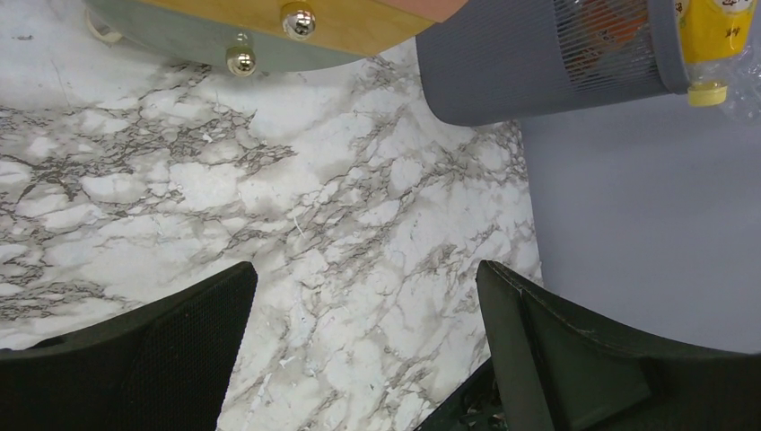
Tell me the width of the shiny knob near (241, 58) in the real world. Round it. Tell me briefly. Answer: About 2 cm across.
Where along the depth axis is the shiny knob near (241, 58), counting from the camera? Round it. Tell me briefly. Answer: 30 cm, roughly.
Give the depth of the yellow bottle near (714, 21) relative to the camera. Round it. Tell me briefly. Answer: Around 35 cm.
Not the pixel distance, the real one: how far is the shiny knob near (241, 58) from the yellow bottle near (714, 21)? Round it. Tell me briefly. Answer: Estimated: 42 cm.
